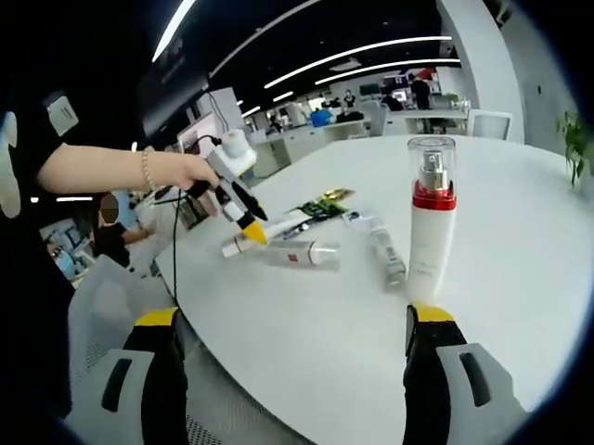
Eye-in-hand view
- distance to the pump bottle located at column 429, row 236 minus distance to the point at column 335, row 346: -4 cm.
